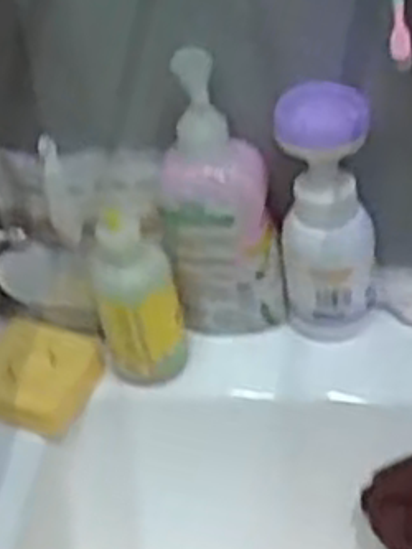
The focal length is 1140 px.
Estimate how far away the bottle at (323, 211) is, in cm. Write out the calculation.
Opposite edges: (320, 80), (330, 340)
Physical span: about 19.3 cm
Span in the image = sqrt((330 - 320)^2 + (340 - 80)^2) = 260 px
Depth = focal length * physical span / span in the image = 1140 * 19.3 / 260 = 84.6 cm
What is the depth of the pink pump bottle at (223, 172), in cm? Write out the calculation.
Opposite edges: (189, 46), (236, 333)
Physical span: about 21.4 cm
Span in the image = sqrt((236 - 189)^2 + (333 - 46)^2) = 291 px
Depth = focal length * physical span / span in the image = 1140 * 21.4 / 291 = 83.8 cm
